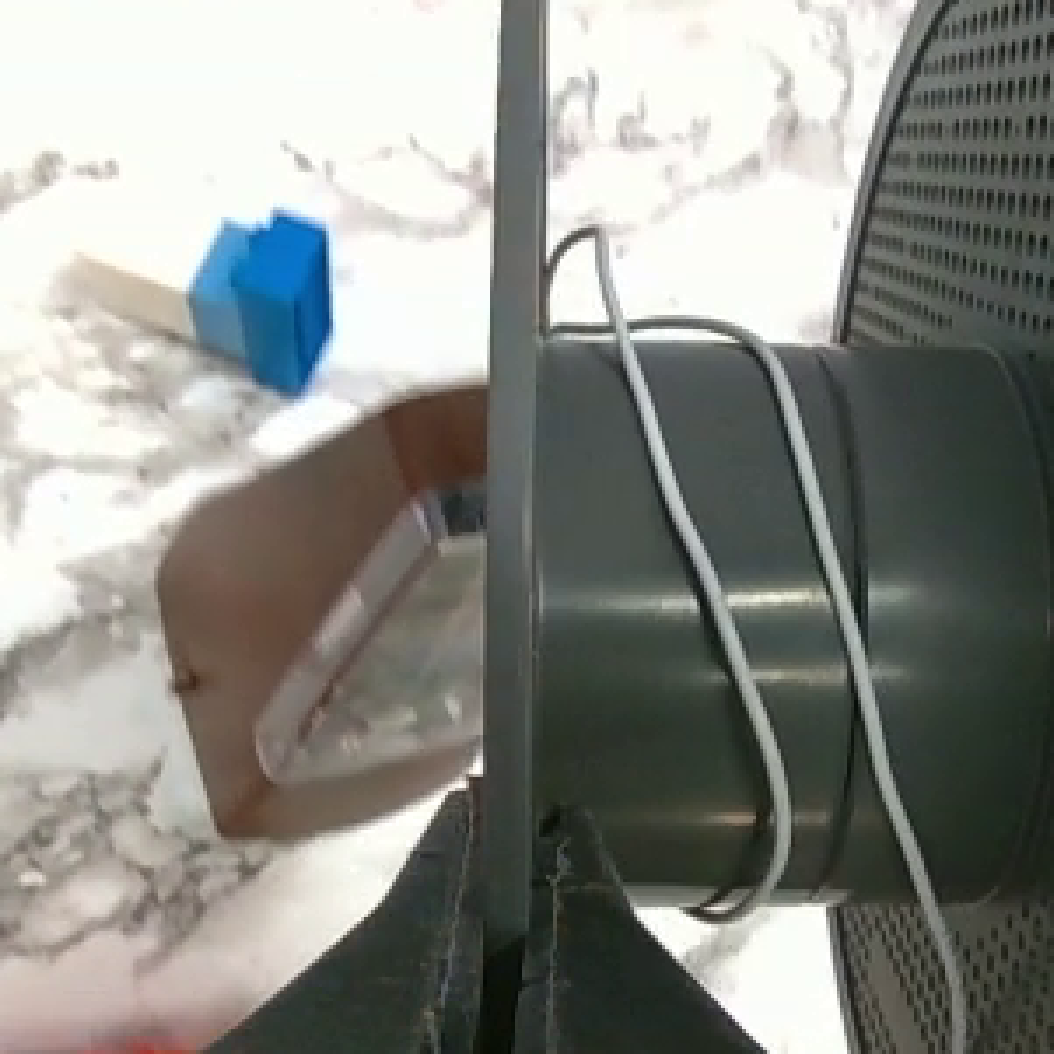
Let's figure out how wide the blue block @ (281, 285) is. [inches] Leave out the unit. 1.2
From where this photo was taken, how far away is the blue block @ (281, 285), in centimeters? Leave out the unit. 44.7
